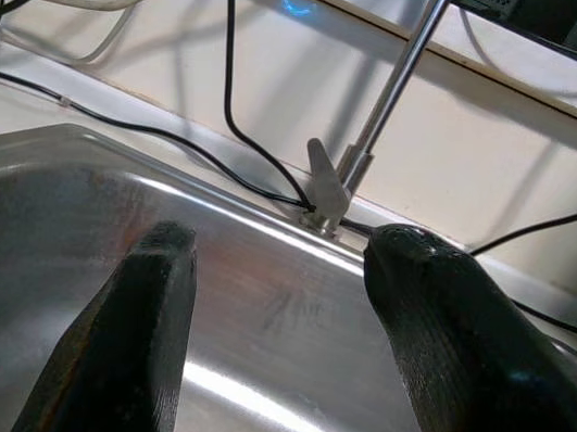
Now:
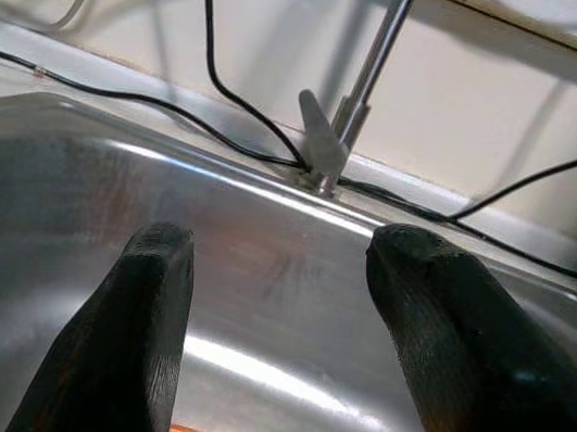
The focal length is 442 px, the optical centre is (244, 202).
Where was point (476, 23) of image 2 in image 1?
[476, 83]
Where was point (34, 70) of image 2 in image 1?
[59, 100]
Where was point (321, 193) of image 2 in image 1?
[322, 234]
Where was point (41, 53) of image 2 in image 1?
[67, 85]
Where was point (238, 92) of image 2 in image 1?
[249, 133]
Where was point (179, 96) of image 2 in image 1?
[194, 132]
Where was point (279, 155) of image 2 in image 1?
[285, 193]
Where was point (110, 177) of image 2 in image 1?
[126, 208]
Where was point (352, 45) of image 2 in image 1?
[359, 95]
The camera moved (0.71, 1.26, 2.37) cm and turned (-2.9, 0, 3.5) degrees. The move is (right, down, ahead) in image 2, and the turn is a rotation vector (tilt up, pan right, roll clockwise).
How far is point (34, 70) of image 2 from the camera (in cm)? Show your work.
Same point in image 1: (59, 100)
Lens distortion: small
Corrected for the turn = (59, 100) rotated by (2.9, 0, -3.5) degrees = (50, 88)
Disparity in y = 88 - 70 = 18 px
Pixels from centre = 88 - 202 = -114 px
Depth = (focal length · move down - pixels from centre · move ahead) / disparity = (442 · 1.26 - (-114) · 2.37) / 18 = (556.92 - (-270.18)) / 18 = 827.1 / 18 = 46.0 cm
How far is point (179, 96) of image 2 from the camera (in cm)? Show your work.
Same point in image 1: (194, 132)
Lens distortion: small
Corrected for the turn = (194, 132) rotated by (2.9, 0, -3.5) degrees = (189, 112)
Disparity in y = 112 - 96 = 16 px
Pixels from centre = 112 - 202 = -90 px
Depth = (focal length · move down - pixels from centre · move ahead) / disparity = (442 · 1.26 - (-90) · 2.37) / 16 = (556.92 - (-213.3)) / 16 = 770.22 / 16 = 48.1 cm
